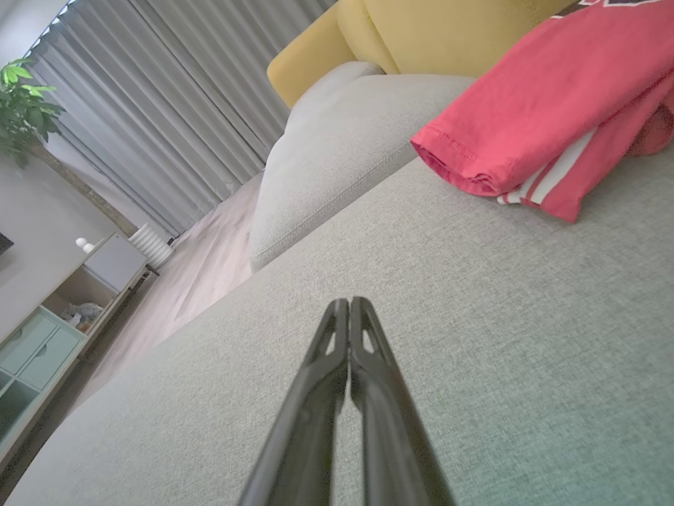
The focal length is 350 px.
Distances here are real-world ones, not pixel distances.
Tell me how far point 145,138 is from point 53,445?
12.280ft

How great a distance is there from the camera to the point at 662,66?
16.8 centimetres

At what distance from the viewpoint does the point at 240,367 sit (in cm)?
27.6

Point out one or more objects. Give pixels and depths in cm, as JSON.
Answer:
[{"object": "garment", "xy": [566, 103], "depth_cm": 19.8}, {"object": "plant", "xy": [2, 103], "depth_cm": 259.1}, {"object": "low cabinet", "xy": [31, 339], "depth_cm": 188.9}]

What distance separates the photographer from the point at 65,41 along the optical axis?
318.3 cm

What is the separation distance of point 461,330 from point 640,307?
0.244 ft

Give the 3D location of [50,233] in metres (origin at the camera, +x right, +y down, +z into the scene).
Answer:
(-2.234, -0.150, 2.755)

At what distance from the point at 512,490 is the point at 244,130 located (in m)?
3.849

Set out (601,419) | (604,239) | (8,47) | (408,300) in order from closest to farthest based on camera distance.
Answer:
(601,419)
(604,239)
(408,300)
(8,47)

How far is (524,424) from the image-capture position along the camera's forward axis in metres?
0.130

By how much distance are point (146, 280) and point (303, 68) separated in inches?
88.67

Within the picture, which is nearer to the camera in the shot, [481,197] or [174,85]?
[481,197]

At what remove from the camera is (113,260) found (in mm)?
2712

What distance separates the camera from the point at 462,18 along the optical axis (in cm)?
61.9

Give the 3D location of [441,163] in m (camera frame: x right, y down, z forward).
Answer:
(0.082, -0.070, 0.279)

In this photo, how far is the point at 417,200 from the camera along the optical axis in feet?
1.010

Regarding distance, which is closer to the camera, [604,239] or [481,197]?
[604,239]

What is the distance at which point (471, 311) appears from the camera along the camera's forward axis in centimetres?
18.2
